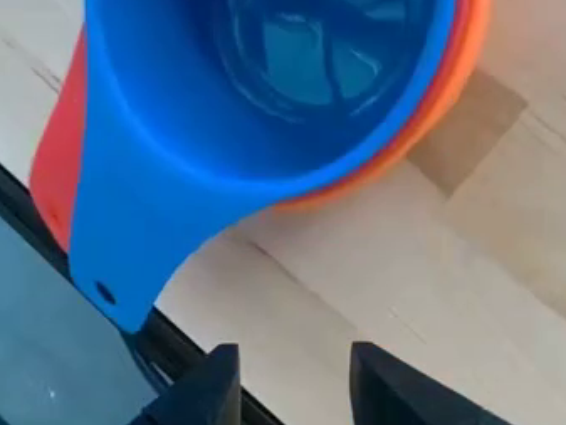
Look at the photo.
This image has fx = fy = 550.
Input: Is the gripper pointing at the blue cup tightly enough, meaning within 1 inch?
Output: Nope.
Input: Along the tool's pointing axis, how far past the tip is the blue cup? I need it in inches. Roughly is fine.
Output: Around 3 inches.
